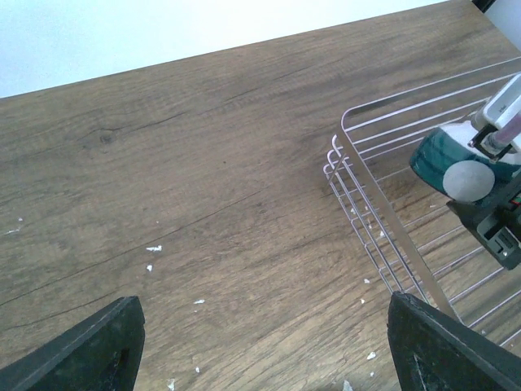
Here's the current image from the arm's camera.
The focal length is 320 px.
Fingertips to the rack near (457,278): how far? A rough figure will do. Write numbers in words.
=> fourteen inches
